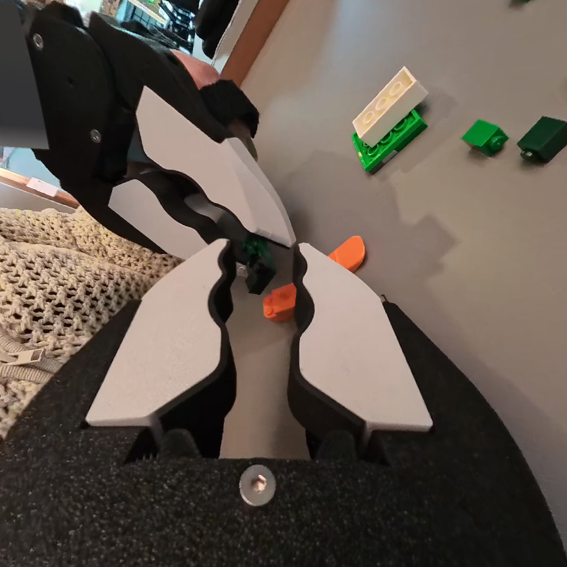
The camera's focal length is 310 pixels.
The distance of the surface at (352,15) from the surface at (331,398) is about 27.8cm.
When the surface at (331,398) and the surface at (223,203) are compared by camera distance, the farther is the surface at (223,203).
Looking at the surface at (351,161) and the surface at (352,15), what sits nearer the lens is the surface at (351,161).
